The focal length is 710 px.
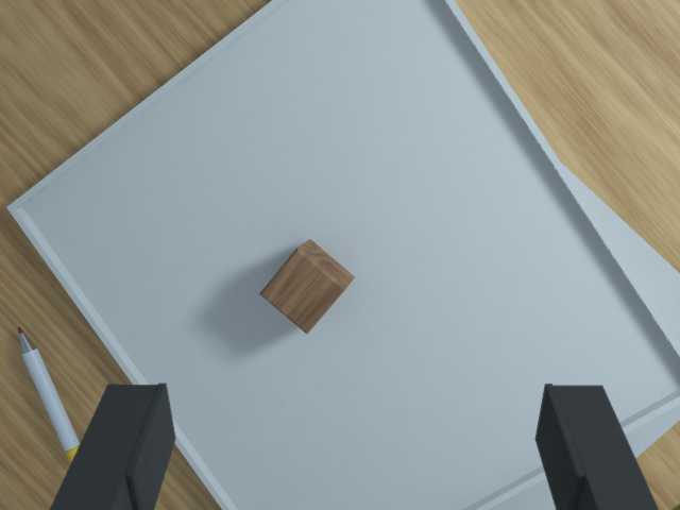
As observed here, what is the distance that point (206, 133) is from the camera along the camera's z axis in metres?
0.420

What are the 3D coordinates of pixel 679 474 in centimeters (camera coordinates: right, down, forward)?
(20.0, 12.9, 40.8)

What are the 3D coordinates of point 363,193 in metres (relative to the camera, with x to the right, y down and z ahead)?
(0.014, -0.035, 0.409)

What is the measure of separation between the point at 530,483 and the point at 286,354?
16.4 cm

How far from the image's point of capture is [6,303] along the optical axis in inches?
18.28

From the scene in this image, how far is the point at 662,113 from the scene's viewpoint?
1.241 ft

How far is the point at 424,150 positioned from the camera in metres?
0.399

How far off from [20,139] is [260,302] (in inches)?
7.11

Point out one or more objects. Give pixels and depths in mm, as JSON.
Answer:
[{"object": "tray", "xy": [397, 208], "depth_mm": 407}, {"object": "cube", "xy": [307, 285], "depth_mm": 387}, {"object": "pen", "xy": [49, 395], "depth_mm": 460}]

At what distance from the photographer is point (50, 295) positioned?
0.458m

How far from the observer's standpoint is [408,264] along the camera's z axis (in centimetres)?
41.1

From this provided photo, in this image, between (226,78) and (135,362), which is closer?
(226,78)

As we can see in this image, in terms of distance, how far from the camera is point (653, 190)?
38.5 cm

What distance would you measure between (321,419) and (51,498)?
199 millimetres

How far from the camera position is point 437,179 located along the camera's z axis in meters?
0.401

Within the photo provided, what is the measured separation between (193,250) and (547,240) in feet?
0.688
